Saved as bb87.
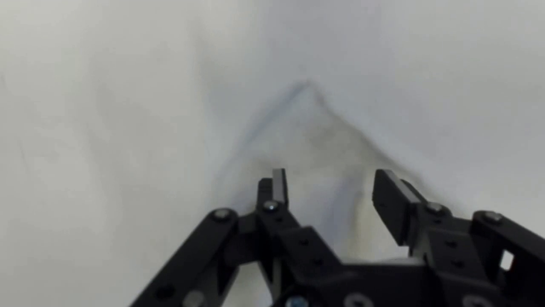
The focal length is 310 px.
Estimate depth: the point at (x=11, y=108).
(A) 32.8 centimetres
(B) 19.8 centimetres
(B)
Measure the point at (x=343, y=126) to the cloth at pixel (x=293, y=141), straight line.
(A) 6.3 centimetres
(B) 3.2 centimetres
(B)
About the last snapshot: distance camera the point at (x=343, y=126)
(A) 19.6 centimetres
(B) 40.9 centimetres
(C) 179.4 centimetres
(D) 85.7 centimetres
(A)
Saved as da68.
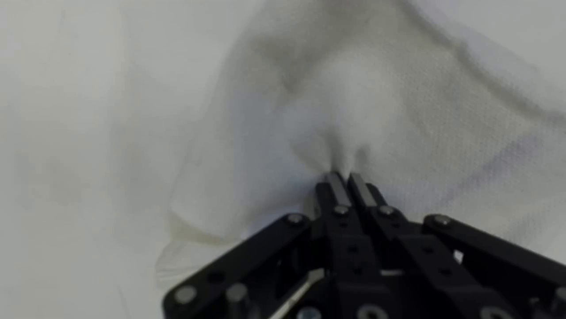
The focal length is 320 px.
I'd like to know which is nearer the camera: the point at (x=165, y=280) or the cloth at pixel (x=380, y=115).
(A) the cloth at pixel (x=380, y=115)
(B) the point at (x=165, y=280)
(A)
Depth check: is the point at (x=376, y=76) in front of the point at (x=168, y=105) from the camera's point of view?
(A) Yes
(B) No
(A)
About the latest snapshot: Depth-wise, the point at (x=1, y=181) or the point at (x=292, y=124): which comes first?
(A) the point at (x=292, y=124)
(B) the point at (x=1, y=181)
(A)
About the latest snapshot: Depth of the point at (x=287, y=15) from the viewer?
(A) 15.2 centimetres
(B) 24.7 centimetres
(A)
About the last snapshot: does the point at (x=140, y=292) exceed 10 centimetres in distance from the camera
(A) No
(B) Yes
(B)
